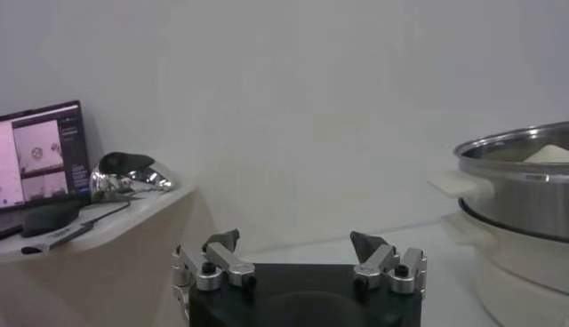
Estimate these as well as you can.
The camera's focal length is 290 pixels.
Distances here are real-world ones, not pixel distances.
What is the direct line distance between the point at (55,299) and the point at (503,172)?
1.162 metres.
How much distance separates the camera from the point at (55,299)?
0.879 metres.
How far back from the lens is the point at (124,40)?
0.726 metres.
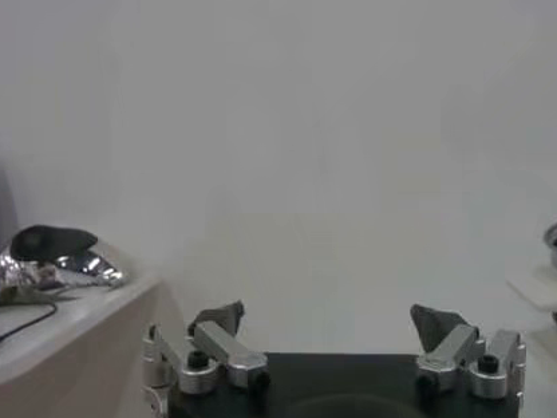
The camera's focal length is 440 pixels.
What is the direct line distance between the point at (370,31) and the point at (390,220)?
0.296 metres.
How much distance separates the camera from the point at (401,217)?
0.687 metres.
How far back from the lens is the point at (309,330)?
0.729 metres.
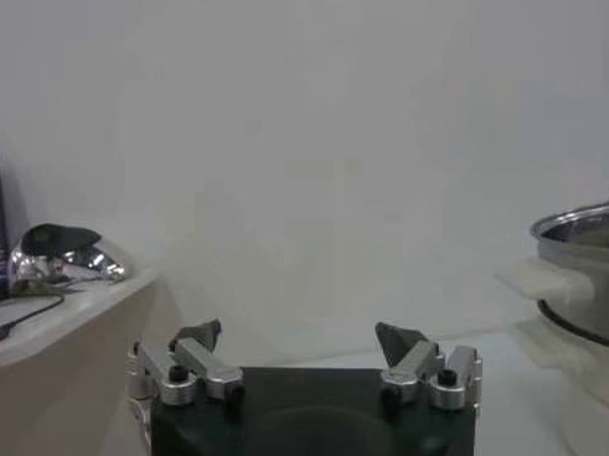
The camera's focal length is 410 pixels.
What is the direct line distance between the point at (365,217) and the point at (298,273)?
0.149 metres.
How much distance separates the camera from the point at (520,208)?
0.669 metres.
How far back from the lens is the point at (190,197)?
0.710 metres.
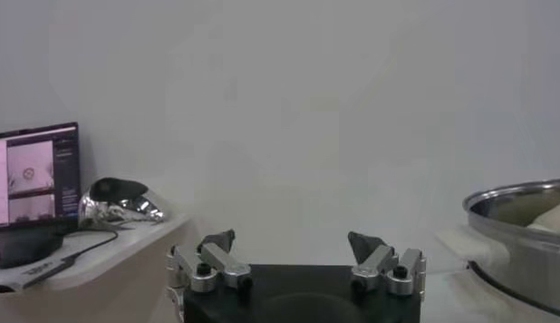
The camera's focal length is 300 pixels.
What is the direct line distance between the point at (216,125) and the point at (240,34)?
0.220 metres.
How much distance separates the camera from the point at (33,205)?
0.745 metres.
How far back from the lens is the point at (216,125)?
0.718 metres.
